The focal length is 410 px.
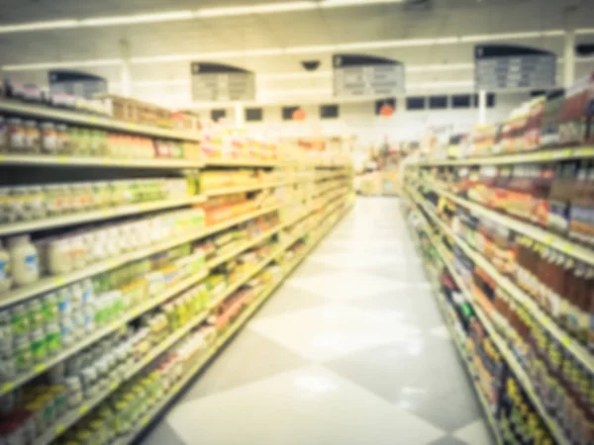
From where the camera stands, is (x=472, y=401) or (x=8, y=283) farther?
(x=472, y=401)

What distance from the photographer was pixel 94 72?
9.79m

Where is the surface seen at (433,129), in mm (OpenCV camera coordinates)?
(2731, -1877, 8195)

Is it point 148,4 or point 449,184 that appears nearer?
point 449,184

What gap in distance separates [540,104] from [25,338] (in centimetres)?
286

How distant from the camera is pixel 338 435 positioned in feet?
8.32

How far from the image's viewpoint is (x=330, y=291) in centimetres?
549

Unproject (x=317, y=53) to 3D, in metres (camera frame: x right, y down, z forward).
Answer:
(0.42, -3.52, 8.52)

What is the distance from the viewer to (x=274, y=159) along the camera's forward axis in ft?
19.0

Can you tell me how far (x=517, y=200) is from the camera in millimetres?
2379

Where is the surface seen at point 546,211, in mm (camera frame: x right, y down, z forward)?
(1200, -55, 1961)

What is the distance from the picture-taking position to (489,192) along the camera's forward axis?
2943 mm

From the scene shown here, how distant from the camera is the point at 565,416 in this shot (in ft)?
5.49

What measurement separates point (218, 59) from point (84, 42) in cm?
256

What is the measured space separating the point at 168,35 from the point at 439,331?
254 inches

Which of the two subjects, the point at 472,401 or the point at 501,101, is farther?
the point at 501,101

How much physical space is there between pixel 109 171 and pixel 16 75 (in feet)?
30.9

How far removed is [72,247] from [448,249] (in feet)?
12.9

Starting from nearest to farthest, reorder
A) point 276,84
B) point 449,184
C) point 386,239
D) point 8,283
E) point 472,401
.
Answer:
1. point 8,283
2. point 472,401
3. point 449,184
4. point 386,239
5. point 276,84

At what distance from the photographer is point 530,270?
7.04 ft

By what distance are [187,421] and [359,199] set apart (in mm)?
17097

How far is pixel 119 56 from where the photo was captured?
857 centimetres

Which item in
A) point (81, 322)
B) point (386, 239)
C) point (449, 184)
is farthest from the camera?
point (386, 239)
